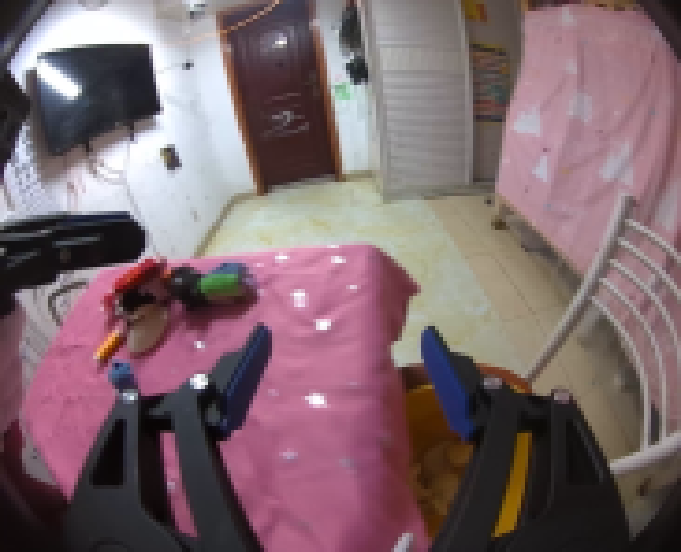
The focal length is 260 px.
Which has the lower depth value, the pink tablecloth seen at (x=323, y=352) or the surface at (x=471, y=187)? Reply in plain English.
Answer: The pink tablecloth seen at (x=323, y=352), by the look of it.
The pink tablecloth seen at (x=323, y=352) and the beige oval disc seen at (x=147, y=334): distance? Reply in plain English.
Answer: Roughly 0.21 m.
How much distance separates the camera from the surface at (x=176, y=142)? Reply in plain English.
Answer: Close to 1.50 m.
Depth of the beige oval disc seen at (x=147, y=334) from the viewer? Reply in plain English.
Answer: Close to 0.23 m.
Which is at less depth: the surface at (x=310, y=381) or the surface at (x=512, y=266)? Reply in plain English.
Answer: Looks like the surface at (x=310, y=381).
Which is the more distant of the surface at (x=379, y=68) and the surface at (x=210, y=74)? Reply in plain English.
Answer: The more distant is the surface at (x=210, y=74).
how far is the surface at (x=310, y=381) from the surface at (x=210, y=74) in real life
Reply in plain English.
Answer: About 2.68 m, straight-line.
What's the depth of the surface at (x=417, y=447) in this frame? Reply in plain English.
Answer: About 0.37 m.
